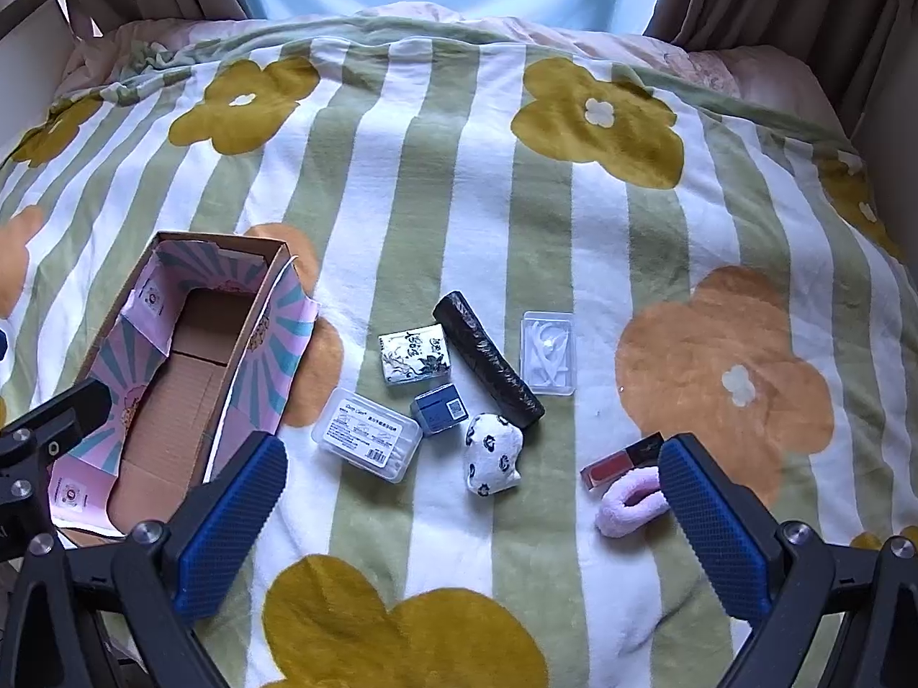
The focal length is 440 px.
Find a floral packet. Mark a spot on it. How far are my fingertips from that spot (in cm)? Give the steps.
Where the fingertips would meet: pixel (473, 431), depth ≈ 12.9 cm
Floral packet: pixel (416, 354), depth ≈ 40.5 cm
Forward = object depth - fingertip depth = 40.5 - 12.9 = 27.6 cm
Right of the fingertips ≈ -5.0 cm
Down from the fingertips ≈ 0.5 cm
Straight-line distance = √(forward² + right² + down²) = √(27.6² + (-5.0)² + 0.5²) = 28.1 cm
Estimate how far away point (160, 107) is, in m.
0.626
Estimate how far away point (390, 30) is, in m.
0.639
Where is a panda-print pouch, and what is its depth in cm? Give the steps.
Position in the image: (493, 455)
Opposite edges: (464, 454), (519, 454)
Size in the image = 519 - 464 = 55 px
Actual size ≈ 4.7 cm
Distance = focal length · actual size / size in the image = 440 · 4.7 / 55 = 37.6 cm
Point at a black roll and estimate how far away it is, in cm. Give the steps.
Position in the image: (488, 358)
Opposite edges: (441, 299), (532, 425)
Size in the image = √((532 - 441)² + (425 - 299)²) = 155 px
Actual size ≈ 14.6 cm
Distance = focal length · actual size / size in the image = 440 · 14.6 / 155 = 41.4 cm
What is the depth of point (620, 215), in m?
0.471
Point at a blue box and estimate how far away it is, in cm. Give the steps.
Position in the image: (439, 409)
Opposite edges: (415, 420), (462, 401)
Size in the image = √((462 - 415)² + (420 - 401)²) = 51 px
Actual size ≈ 4.3 cm
Distance = focal length · actual size / size in the image = 440 · 4.3 / 51 = 37.1 cm
